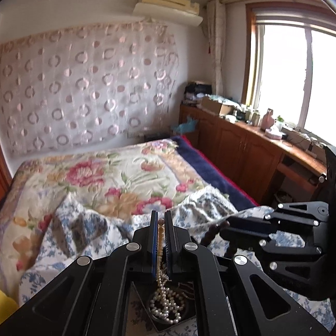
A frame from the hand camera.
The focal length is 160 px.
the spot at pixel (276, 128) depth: 1.21 metres
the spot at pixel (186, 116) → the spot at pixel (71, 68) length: 1.58 metres
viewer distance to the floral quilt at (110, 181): 0.91 metres
